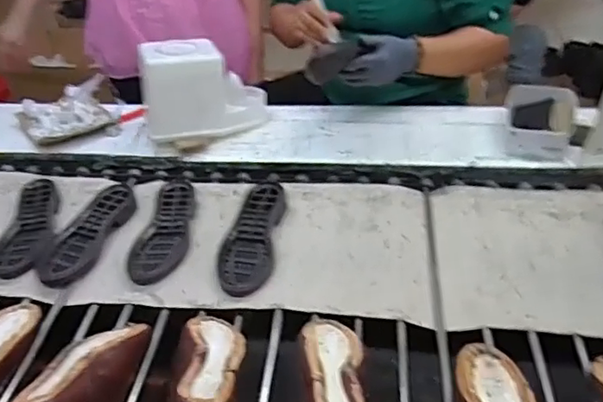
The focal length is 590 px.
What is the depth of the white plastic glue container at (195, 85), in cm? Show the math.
Edge pixels: (141, 92), (266, 93)
Real span ≈ 25.3 cm
Apparent span = √((266 - 141)² + (93 - 92)²) = 125 px
Depth = focal length × real span / apparent span = 590 × 25.3 / 125 = 119.4 cm
